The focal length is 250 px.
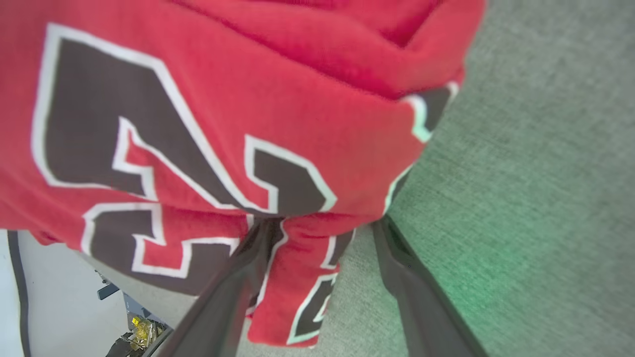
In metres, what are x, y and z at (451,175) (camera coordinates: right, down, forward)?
(0.041, 0.000, 0.073)

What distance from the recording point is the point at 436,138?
7.1 centimetres

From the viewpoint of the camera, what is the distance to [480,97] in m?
0.07

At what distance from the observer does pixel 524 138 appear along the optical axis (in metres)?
0.07

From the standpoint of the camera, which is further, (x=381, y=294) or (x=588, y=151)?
(x=381, y=294)

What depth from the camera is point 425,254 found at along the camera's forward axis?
82 mm

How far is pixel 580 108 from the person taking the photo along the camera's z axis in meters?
0.06

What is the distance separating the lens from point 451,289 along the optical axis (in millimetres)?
84

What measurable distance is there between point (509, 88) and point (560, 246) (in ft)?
0.17

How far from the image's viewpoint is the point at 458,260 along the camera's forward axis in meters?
0.08

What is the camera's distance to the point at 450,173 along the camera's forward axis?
73 mm

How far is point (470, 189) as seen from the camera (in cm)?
7.3

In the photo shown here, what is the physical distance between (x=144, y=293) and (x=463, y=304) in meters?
0.20

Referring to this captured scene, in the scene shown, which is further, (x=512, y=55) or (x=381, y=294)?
(x=381, y=294)

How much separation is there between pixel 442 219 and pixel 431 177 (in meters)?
0.01

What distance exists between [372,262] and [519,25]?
8.4 cm

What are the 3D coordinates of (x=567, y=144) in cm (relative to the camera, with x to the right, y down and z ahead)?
(6.8, -0.9, 6.3)

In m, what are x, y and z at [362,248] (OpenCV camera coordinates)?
(0.017, 0.027, 0.092)
